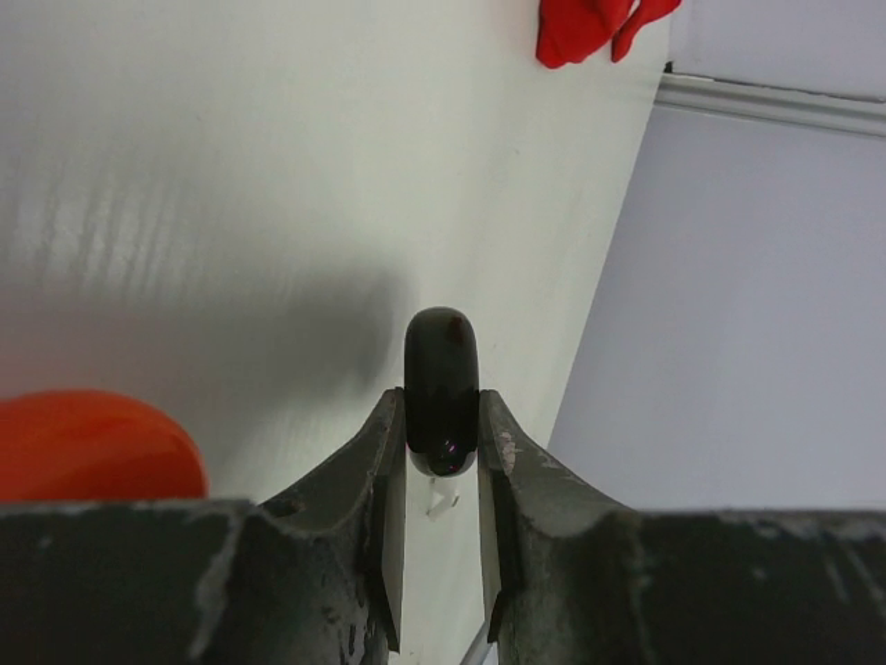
### Are my fingertips within 29 mm of the black rounded disc at column 443, row 366? Yes or no?
Yes.

